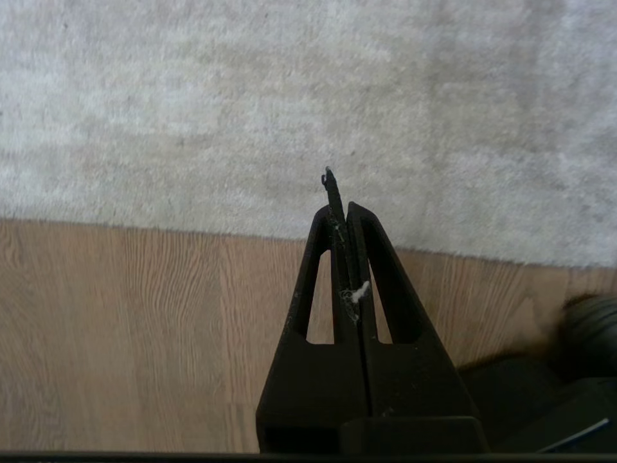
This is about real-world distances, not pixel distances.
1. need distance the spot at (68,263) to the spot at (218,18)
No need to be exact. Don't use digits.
Thirty-six centimetres
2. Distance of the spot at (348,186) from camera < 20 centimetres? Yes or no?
No
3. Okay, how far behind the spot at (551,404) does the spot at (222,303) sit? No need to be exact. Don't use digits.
Thirteen centimetres
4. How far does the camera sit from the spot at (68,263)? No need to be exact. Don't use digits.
Fifty-three centimetres
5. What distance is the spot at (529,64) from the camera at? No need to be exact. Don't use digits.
Forty-one centimetres
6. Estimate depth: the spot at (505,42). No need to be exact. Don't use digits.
Forty centimetres
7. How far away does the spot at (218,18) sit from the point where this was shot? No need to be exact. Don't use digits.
Forty-one centimetres
